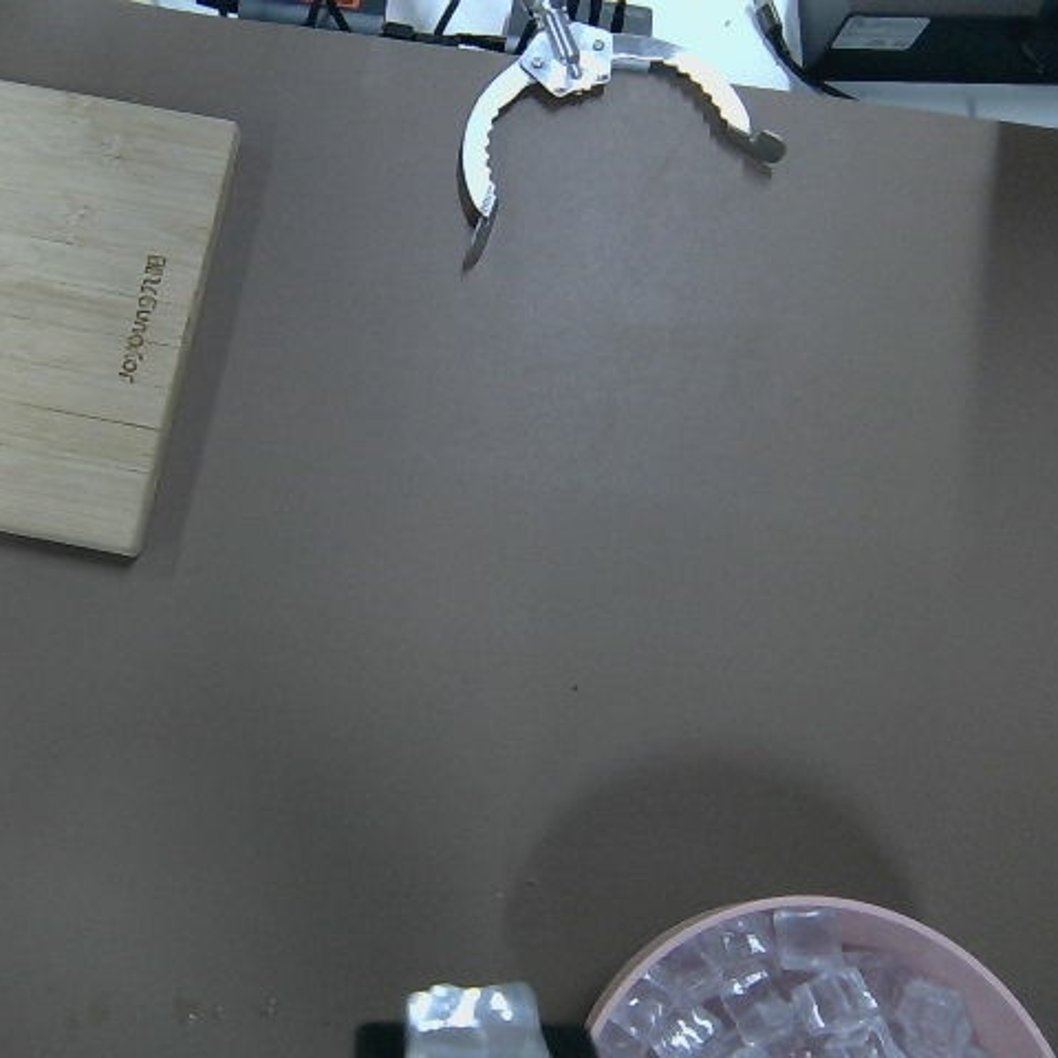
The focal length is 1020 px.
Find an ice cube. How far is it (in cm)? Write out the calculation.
Position in the image: (807, 931)
Edge pixels: (776, 940), (840, 940)
Size in the image = 840 - 776 = 64 px
Real size: about 2.5 cm
Depth = focal length * real size / size in the image = 1020 * 2.5 / 64 = 39.8 cm
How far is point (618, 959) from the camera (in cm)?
48.1
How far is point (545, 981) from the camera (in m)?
0.48
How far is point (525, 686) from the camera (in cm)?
50.5
